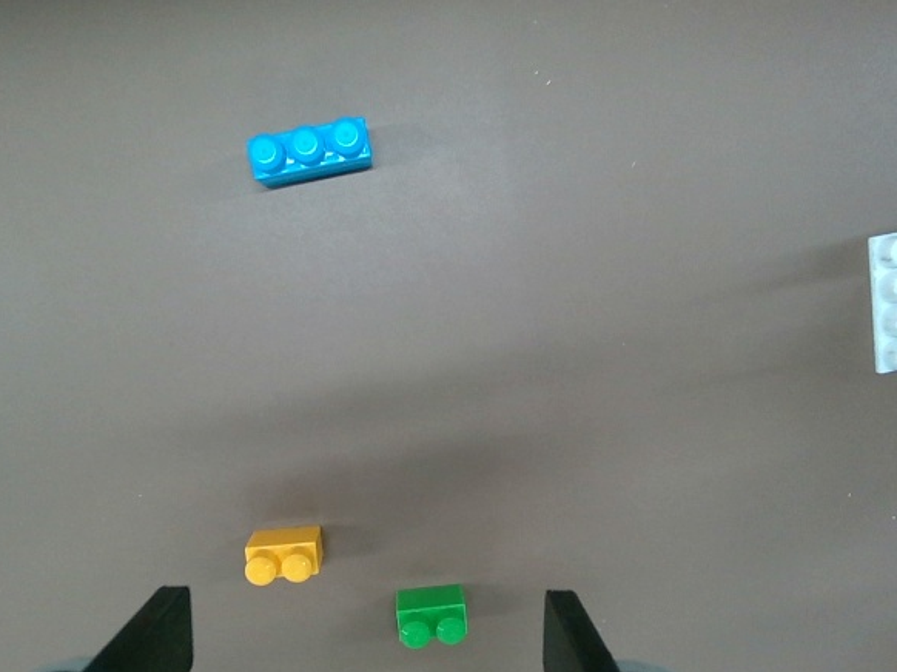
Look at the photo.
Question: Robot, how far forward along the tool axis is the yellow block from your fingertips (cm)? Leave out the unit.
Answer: 34.7

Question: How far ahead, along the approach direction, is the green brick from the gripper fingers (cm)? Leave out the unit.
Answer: 36.2

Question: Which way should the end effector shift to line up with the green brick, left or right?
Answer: right

